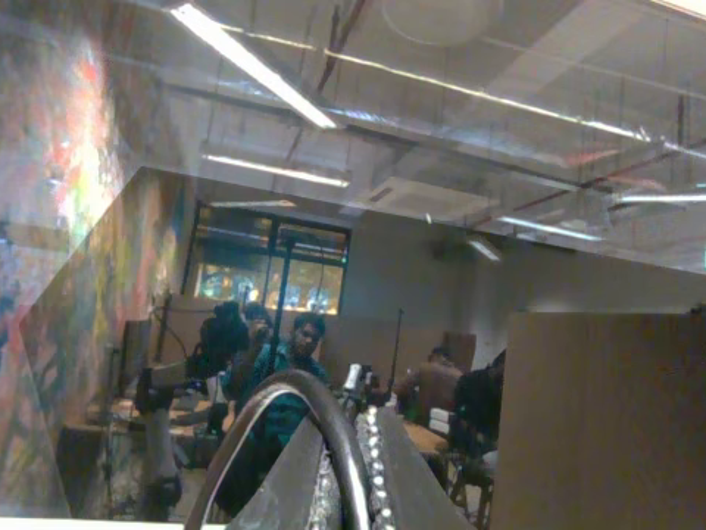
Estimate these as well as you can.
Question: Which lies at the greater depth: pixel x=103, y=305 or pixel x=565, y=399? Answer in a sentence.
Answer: That would be pixel x=565, y=399.

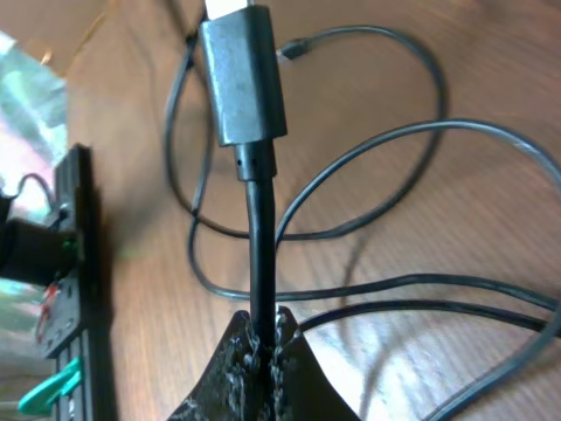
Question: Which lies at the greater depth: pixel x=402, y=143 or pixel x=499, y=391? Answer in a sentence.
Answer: That would be pixel x=402, y=143.

